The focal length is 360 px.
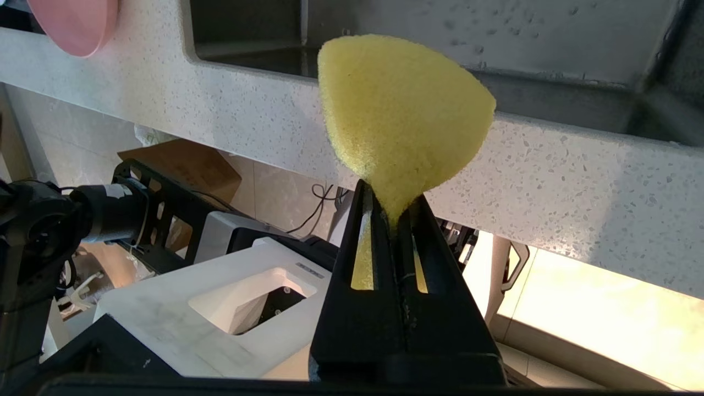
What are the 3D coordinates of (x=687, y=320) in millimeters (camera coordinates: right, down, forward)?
(954, 349, 1010)

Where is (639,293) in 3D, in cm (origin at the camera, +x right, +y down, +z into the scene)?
(84.9, 28.2, 104.8)

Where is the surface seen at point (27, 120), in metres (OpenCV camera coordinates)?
(-2.317, -0.552, 2.514)

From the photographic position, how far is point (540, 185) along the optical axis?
0.919 ft

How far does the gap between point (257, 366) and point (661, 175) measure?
1.018ft

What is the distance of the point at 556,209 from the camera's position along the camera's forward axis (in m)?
0.280

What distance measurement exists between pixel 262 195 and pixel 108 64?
117.5cm

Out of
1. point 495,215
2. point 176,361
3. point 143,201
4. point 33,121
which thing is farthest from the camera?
point 33,121

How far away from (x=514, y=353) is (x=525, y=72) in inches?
44.15

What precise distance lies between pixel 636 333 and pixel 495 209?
3.742 ft

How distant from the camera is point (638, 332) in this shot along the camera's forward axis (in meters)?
1.073

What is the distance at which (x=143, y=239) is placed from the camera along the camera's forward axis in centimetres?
56.1

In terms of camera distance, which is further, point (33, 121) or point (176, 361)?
point (33, 121)

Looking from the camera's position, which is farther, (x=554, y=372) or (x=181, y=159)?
(x=181, y=159)

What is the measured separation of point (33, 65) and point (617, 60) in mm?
841

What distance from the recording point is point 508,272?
40.95 inches

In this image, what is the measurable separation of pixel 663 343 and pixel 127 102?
4.822 ft

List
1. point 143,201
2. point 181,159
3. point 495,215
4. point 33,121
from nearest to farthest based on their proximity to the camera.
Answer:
point 495,215
point 143,201
point 181,159
point 33,121

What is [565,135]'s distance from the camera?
26.1 centimetres

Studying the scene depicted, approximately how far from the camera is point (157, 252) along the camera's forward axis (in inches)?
22.09

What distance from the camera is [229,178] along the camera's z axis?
1655 mm

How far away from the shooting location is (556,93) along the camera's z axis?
37.7 cm

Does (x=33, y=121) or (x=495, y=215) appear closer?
(x=495, y=215)
